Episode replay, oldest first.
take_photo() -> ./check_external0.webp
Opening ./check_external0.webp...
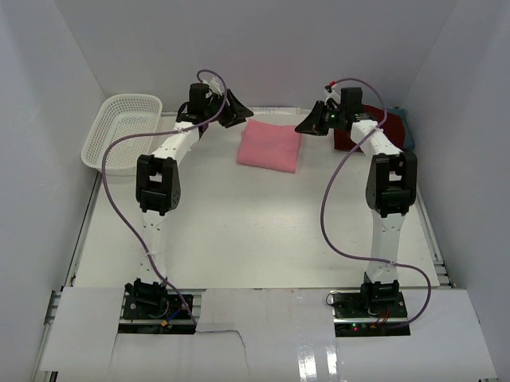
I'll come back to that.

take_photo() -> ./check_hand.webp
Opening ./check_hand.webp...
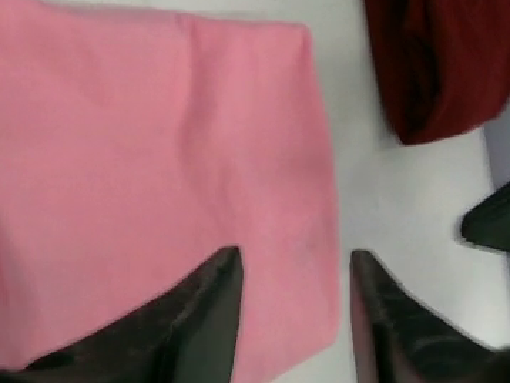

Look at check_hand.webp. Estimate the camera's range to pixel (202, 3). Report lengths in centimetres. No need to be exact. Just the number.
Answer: 33
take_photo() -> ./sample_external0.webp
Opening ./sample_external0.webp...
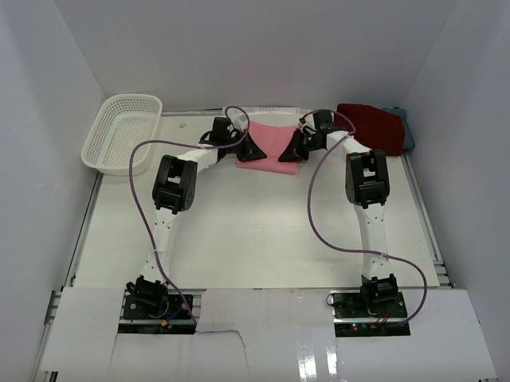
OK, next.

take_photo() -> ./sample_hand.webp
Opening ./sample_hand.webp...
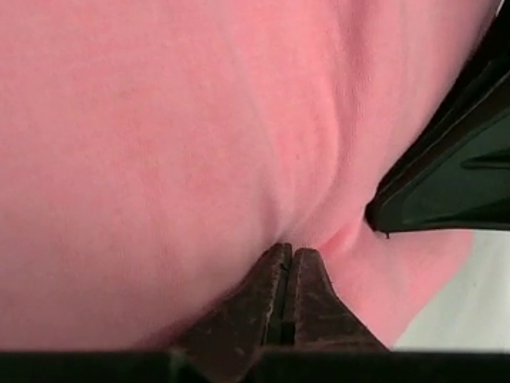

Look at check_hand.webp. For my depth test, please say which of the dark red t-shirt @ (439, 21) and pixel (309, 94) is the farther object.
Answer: dark red t-shirt @ (439, 21)
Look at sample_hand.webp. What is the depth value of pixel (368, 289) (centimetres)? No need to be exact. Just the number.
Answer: 17
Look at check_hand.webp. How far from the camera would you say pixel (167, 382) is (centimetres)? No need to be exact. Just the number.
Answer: 8
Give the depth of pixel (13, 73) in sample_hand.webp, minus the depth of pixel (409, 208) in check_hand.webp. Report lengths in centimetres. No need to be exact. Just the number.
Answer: -42
